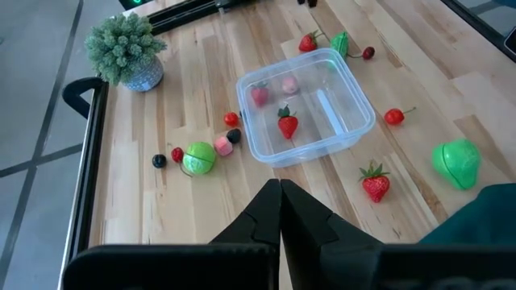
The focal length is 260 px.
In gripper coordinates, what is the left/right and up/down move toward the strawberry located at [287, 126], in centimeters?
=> Right 3.2 cm / down 5.4 cm
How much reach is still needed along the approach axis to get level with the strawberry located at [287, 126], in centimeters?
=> 30.4 cm
